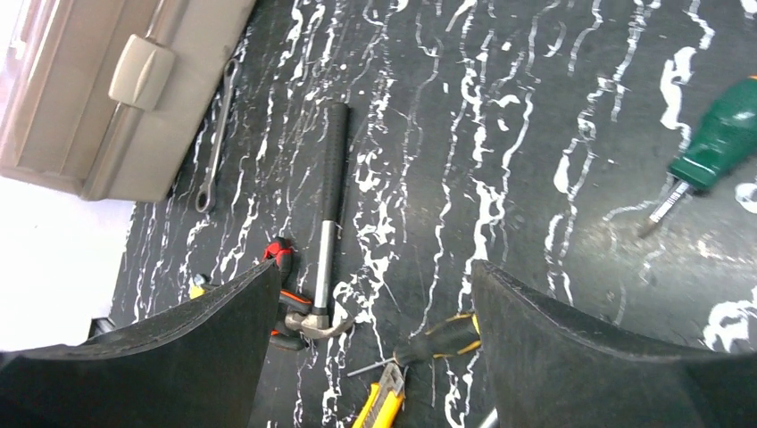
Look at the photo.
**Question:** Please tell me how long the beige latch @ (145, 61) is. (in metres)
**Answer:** 0.087 m

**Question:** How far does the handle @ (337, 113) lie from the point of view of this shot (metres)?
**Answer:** 0.410 m

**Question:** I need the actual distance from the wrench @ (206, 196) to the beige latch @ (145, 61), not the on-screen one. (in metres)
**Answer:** 0.190 m

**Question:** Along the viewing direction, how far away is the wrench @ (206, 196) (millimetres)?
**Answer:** 558 mm

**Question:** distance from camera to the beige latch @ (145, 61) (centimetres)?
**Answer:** 49.9 cm

